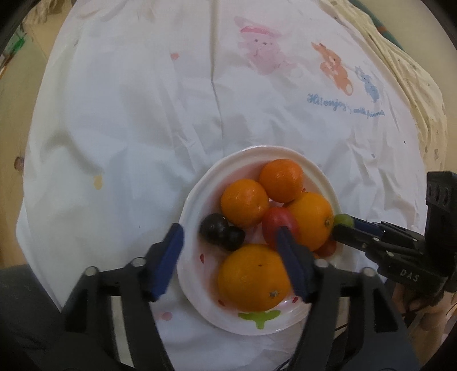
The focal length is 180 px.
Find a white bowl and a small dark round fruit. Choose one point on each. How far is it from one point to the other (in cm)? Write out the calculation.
White bowl: pixel (200, 259), depth ≈ 14.3 cm
Small dark round fruit: pixel (213, 227), depth ≈ 14.0 cm
Difference in the image plane ≈ 3.3 cm
Depth difference = 14.3 - 14.0 = 0.3 cm
Straight-line distance = √(difference in the image plane² + depth difference²) = √(3.3² + 0.3²) = 3.3 cm
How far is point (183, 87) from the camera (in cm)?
16.5
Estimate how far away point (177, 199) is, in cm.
14.5
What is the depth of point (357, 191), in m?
0.228
